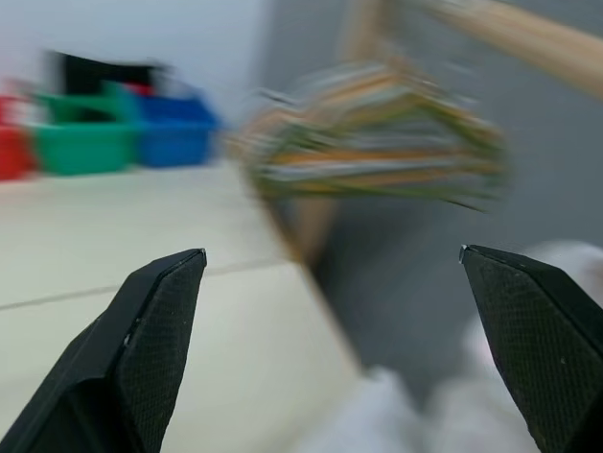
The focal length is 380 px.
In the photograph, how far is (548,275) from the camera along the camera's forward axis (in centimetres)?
7.6

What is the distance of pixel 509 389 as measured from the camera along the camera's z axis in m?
0.08

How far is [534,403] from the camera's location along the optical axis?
75 mm

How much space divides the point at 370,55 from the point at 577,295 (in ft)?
1.10

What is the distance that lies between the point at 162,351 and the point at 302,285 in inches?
15.17

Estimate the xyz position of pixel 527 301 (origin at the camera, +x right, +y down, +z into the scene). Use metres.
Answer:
(0.046, 0.015, 0.076)

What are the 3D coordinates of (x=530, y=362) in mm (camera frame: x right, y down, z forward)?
(46, 27, 76)

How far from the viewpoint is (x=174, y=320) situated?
0.259ft

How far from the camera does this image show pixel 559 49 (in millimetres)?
210

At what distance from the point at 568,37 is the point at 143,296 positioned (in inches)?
9.98

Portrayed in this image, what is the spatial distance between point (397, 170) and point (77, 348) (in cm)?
31.8

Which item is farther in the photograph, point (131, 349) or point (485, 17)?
point (485, 17)

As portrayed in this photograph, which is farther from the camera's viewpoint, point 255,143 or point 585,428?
point 255,143

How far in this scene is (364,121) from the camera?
1.077 ft

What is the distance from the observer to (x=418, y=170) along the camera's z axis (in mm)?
355

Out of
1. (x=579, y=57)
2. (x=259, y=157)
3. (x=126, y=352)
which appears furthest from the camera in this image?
(x=259, y=157)

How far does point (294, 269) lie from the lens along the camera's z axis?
47.0cm

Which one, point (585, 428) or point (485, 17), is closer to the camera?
point (585, 428)

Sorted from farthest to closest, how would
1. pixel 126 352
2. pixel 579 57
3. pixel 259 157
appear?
pixel 259 157 > pixel 579 57 > pixel 126 352

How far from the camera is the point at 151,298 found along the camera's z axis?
70 millimetres

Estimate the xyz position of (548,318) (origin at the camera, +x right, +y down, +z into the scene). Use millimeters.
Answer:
(46, 17, 70)

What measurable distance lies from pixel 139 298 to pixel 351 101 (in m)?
0.29
